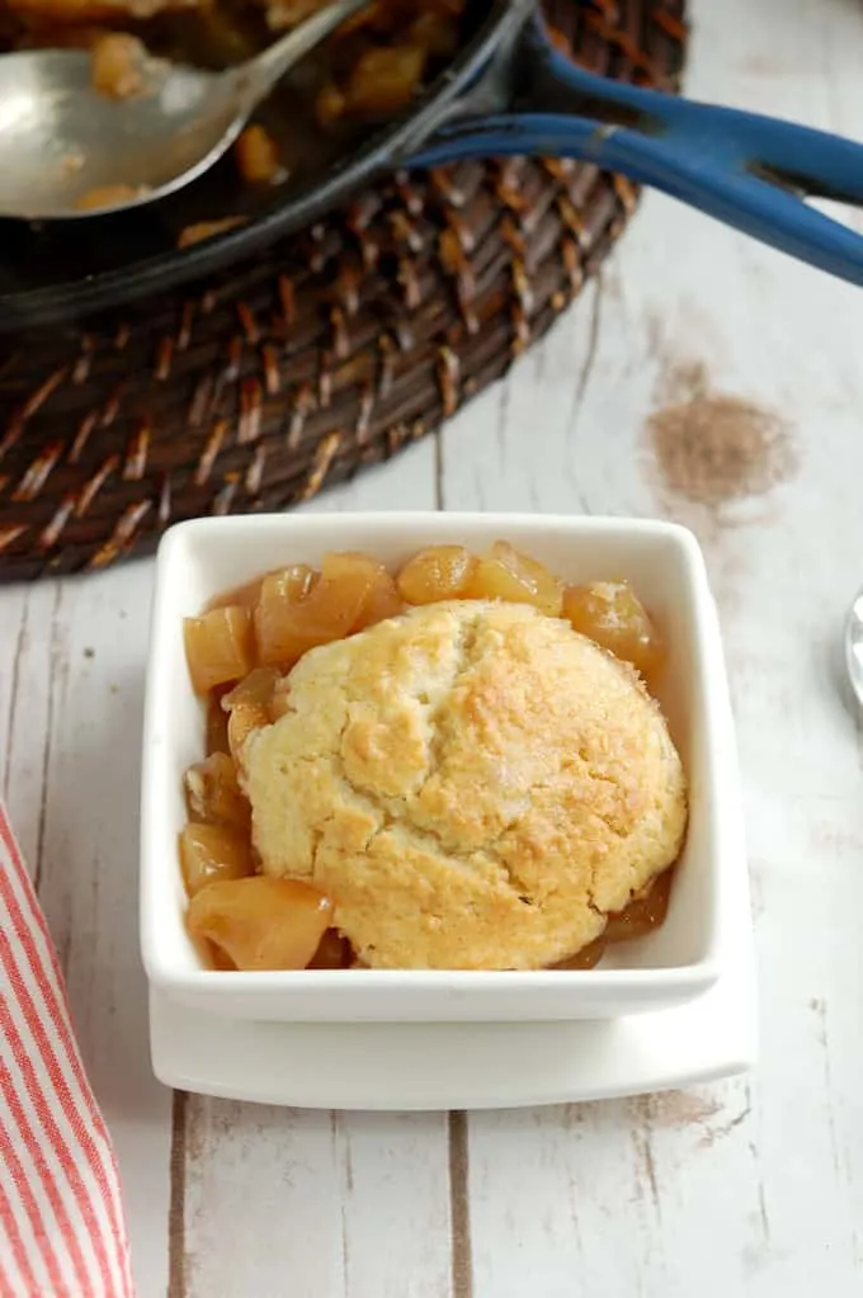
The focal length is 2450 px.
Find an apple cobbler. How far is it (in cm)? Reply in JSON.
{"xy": [428, 768], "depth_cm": 48.4}
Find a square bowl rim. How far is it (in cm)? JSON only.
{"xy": [388, 981], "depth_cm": 45.4}
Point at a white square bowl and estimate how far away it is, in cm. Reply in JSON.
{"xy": [452, 991], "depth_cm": 45.6}
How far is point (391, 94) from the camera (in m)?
0.632
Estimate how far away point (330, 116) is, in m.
0.638
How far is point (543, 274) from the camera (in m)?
0.622
